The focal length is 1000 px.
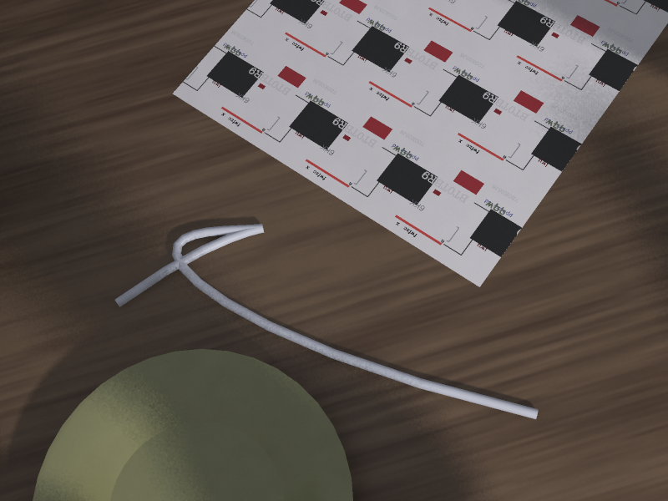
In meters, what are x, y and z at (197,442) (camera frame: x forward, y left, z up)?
(0.495, 0.068, -0.095)

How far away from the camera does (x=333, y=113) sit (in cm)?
56.6

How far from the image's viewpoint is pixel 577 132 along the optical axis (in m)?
0.55

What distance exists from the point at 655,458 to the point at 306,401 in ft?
0.56

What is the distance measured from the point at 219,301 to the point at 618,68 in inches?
10.15

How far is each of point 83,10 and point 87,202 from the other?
130mm

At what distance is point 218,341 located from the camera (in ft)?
1.70

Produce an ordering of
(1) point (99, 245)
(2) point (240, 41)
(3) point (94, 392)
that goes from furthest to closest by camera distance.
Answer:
(2) point (240, 41) → (1) point (99, 245) → (3) point (94, 392)

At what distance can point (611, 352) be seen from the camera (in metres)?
0.50

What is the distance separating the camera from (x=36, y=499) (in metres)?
0.48

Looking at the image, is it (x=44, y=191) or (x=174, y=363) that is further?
(x=44, y=191)

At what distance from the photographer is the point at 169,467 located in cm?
49.2

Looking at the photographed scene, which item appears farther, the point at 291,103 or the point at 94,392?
the point at 291,103

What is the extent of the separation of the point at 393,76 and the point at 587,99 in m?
0.11

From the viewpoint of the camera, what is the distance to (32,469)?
501 millimetres

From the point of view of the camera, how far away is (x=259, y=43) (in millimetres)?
588

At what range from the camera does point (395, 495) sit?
482mm

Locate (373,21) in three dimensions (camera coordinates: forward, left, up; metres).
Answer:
(0.588, -0.023, 0.134)

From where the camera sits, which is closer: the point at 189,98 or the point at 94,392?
the point at 94,392

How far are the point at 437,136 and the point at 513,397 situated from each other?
0.496 ft

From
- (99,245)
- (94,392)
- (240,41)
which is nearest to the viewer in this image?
(94,392)

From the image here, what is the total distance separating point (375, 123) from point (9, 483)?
0.27 m

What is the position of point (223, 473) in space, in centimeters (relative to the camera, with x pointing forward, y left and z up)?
(48.9, 5.4, -10.9)
